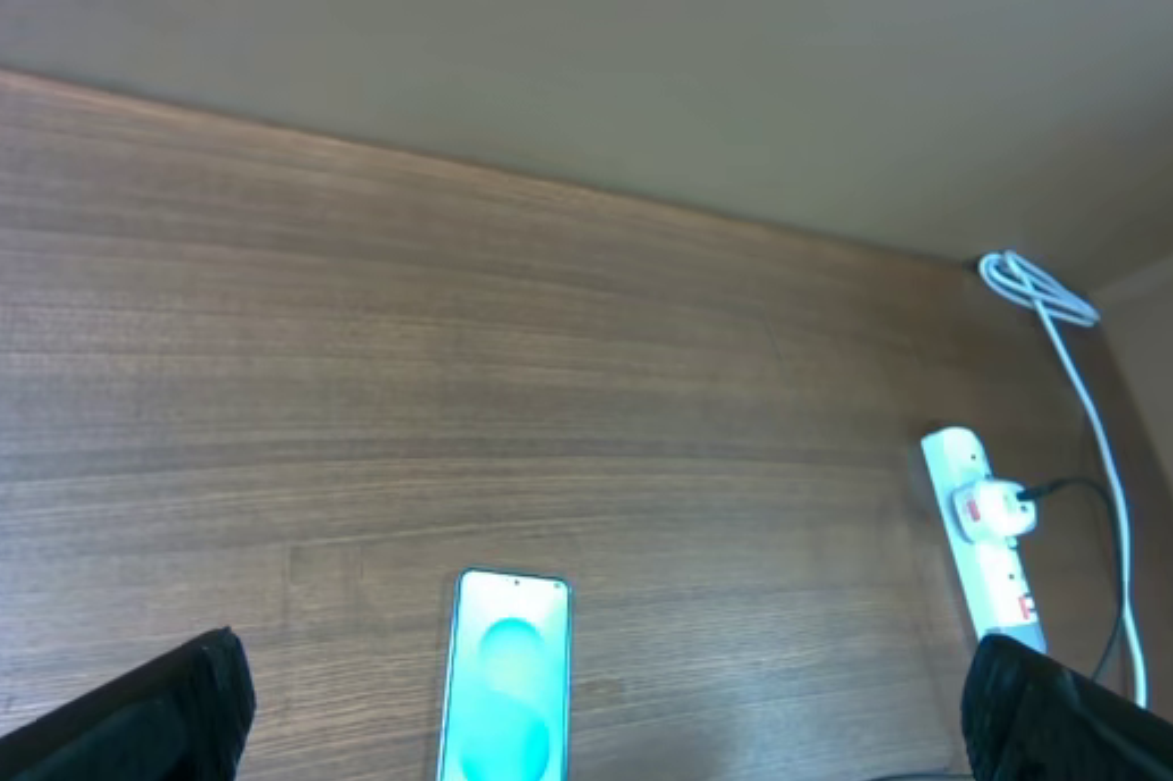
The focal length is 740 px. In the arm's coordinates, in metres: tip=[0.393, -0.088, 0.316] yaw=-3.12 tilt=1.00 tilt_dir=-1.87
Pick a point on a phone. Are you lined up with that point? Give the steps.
Phone: at (509, 661)
Spot straight below the gripper: (313, 747)
Error right in the picture ≈ 0.096 m
Error up in the picture ≈ 0.047 m
Picture right, in the arm's axes = (cos(yaw), sin(yaw)) = (cos(-3.12), sin(-3.12)) = (-1.000, -0.022)
Picture up, in the arm's axes = (-sin(yaw), cos(yaw)) = (0.022, -1.000)
Move = error right × picture right + error up × picture up = 0.096 × (-1.000, -0.022) + 0.047 × (0.022, -1.000) = (-0.095, -0.049) m
Target = tip + move = (0.393, -0.088) + (-0.095, -0.049) = (0.298, -0.137) m
Length of the move = √((-0.095)² + (-0.049)²) = 0.107 m
Lined up (within 0.02 m)? 0.107 ≥ 0.02, so no
